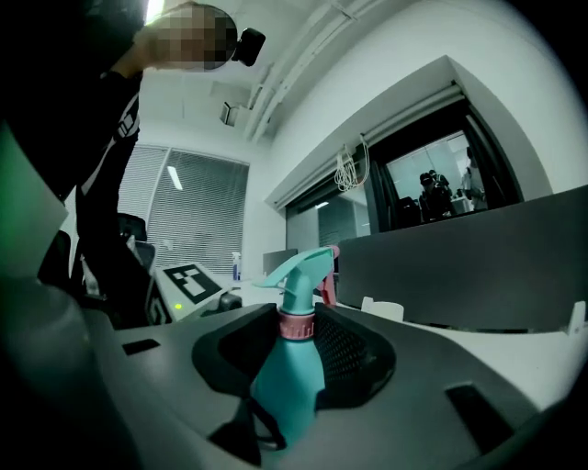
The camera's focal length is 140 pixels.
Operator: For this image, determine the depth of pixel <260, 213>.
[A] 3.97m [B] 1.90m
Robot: [B] 1.90m
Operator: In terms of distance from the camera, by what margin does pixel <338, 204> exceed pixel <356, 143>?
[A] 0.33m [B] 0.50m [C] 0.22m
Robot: [B] 0.50m
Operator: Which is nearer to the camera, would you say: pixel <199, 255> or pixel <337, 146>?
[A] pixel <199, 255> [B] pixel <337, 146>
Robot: [B] pixel <337, 146>
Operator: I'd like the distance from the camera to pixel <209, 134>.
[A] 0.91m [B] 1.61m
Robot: [B] 1.61m
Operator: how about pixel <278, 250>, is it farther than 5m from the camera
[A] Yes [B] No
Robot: [B] No
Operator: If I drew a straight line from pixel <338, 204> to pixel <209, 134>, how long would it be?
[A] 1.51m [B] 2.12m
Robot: [B] 2.12m
